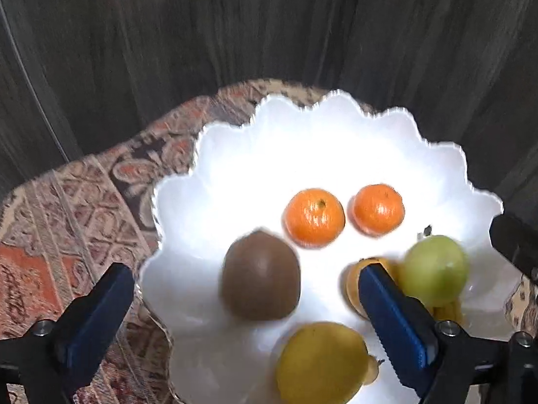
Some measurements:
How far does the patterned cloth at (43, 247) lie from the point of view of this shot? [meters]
0.225 m

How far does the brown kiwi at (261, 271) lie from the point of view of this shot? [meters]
0.170 m

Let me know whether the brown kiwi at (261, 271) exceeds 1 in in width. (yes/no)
Yes

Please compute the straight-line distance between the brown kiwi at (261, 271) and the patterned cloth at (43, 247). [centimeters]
20.0 cm

